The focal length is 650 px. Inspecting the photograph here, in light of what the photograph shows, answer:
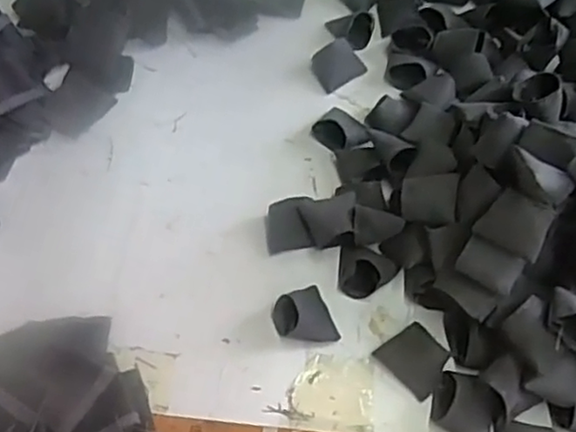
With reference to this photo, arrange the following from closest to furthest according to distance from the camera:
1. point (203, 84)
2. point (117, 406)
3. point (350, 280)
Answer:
point (117, 406) < point (350, 280) < point (203, 84)

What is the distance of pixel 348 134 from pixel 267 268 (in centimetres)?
12.6

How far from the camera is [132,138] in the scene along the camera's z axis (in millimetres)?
532

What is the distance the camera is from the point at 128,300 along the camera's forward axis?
456 mm

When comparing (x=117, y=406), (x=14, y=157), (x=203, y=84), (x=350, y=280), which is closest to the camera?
(x=117, y=406)

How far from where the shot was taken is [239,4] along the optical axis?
60.7cm

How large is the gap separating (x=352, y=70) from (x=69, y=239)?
0.912 ft

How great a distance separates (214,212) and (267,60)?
0.537 feet

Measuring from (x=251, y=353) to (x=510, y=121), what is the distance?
226mm

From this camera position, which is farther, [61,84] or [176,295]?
[61,84]

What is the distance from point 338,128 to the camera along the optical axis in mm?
520

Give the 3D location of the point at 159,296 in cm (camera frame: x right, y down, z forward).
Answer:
(-9.1, 5.7, 45.9)

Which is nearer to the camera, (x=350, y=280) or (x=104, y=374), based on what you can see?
(x=104, y=374)

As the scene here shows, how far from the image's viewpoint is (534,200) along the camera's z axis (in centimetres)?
39.5

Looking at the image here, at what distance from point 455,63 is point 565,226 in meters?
0.196

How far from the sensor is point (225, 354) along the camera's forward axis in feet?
1.434

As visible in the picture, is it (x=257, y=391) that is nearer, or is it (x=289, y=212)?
(x=257, y=391)

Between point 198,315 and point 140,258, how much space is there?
64 mm

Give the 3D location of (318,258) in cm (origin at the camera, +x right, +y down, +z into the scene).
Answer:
(2.2, 3.1, 47.8)

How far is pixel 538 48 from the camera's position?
538 millimetres

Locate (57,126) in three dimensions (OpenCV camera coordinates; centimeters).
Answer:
(-18.8, -7.3, 52.9)

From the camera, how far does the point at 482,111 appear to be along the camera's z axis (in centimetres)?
46.5

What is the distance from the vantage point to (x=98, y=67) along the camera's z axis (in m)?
0.562
